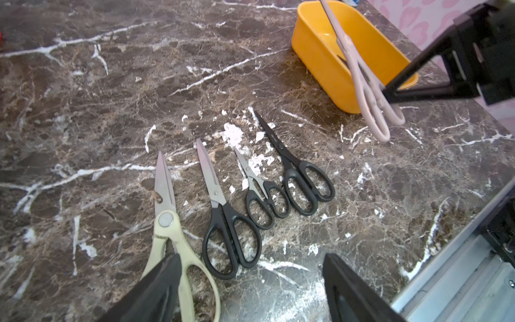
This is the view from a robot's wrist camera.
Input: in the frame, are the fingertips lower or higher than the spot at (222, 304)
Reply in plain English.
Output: In the frame, the fingertips appear higher than the spot at (222, 304).
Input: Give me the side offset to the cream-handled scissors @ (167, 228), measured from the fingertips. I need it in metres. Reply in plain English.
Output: For the fingers to line up with the cream-handled scissors @ (167, 228), the hand should shift 0.092 metres to the left.
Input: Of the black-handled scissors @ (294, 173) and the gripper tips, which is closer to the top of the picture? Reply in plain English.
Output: The black-handled scissors @ (294, 173) is closer to the top edge than the gripper tips.
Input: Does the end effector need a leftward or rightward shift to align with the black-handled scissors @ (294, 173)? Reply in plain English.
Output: The black-handled scissors @ (294, 173) is positioned to the gripper's right.
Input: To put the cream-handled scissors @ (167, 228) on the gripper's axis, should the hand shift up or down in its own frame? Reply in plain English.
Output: In the gripper frame, pointing straight at the cream-handled scissors @ (167, 228) requires the gripper to move down.
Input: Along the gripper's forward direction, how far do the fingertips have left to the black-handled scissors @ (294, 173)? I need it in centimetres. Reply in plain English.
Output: In the gripper's forward direction, the gap from the tips to the black-handled scissors @ (294, 173) measures 15.9 centimetres.
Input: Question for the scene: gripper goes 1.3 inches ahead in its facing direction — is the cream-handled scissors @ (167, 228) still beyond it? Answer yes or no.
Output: yes
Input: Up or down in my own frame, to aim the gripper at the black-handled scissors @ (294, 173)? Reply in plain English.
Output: For pointing at the black-handled scissors @ (294, 173), the required vertical shift in the gripper's frame is down.
